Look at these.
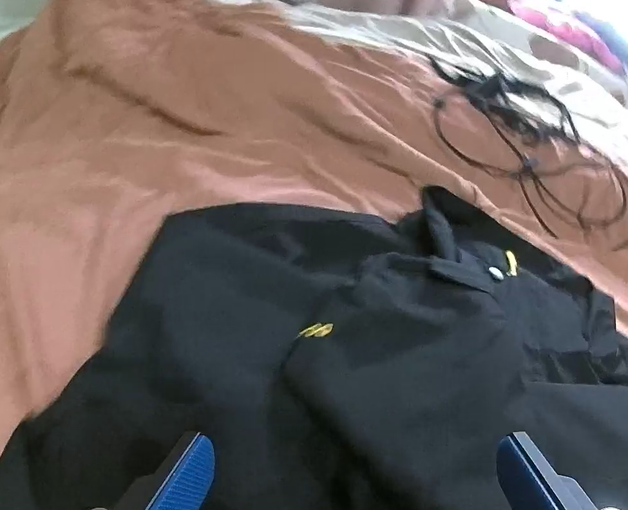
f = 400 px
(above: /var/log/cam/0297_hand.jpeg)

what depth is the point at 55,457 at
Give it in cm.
15.8
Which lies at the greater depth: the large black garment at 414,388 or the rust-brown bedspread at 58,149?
rust-brown bedspread
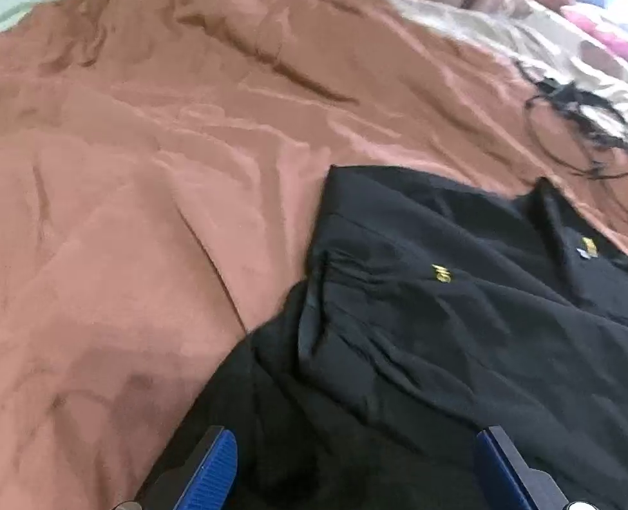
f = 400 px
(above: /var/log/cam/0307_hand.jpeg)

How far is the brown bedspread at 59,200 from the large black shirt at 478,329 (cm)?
35.6
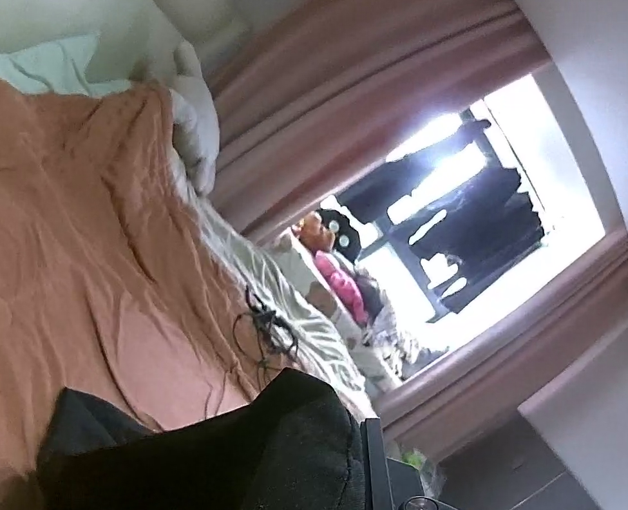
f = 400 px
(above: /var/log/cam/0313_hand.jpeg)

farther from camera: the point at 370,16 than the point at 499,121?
No
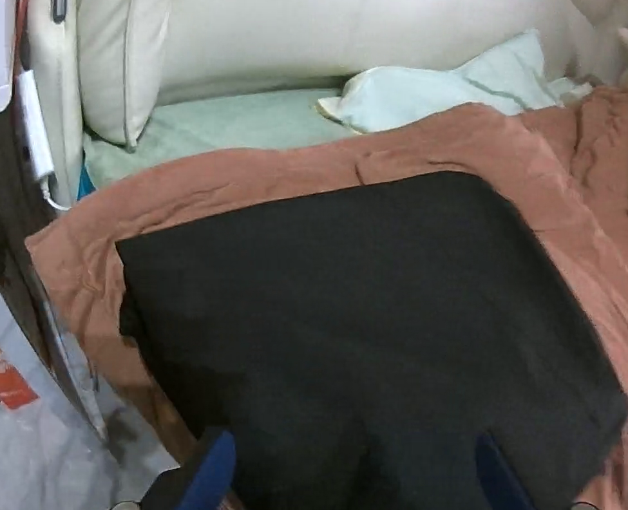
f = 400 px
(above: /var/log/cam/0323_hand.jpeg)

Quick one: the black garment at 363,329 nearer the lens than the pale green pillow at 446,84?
Yes
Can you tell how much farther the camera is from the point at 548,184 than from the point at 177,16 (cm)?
15.0
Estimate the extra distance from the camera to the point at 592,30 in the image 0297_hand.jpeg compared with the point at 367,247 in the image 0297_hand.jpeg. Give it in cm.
71.1
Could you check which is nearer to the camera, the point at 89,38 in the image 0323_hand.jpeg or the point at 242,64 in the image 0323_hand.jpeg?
point at 89,38 in the image 0323_hand.jpeg
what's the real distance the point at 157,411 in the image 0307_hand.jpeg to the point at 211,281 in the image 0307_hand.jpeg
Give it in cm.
9.8
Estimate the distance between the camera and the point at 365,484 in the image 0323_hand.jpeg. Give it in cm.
14.5
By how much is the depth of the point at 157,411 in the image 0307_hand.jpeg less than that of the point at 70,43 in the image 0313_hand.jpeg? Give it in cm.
60.1
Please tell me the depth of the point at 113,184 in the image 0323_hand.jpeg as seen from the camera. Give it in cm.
25.5
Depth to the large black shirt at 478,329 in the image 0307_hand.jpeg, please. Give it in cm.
27.7
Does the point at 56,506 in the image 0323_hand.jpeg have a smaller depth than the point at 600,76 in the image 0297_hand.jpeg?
Yes
